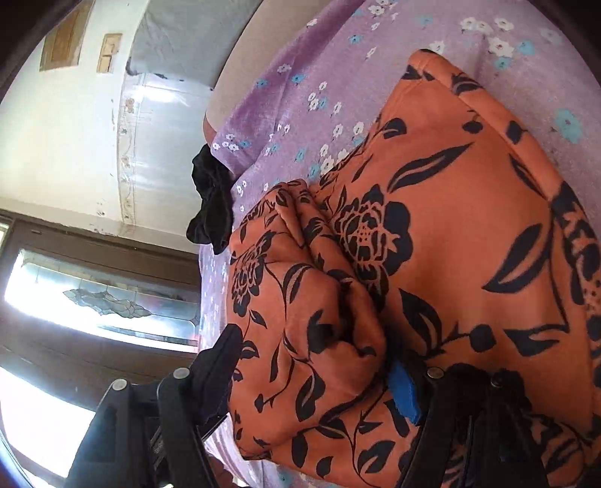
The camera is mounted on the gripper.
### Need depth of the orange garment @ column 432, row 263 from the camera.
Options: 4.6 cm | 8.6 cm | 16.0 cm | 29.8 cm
8.6 cm

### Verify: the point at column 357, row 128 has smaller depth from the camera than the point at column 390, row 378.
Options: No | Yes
No

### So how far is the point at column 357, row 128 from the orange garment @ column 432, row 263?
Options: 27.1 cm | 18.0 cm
18.0 cm

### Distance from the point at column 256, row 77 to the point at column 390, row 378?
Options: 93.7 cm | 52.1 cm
52.1 cm

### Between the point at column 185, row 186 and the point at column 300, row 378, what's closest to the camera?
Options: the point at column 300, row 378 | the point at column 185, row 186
the point at column 300, row 378

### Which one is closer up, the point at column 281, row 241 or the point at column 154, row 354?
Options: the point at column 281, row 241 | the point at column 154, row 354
the point at column 281, row 241

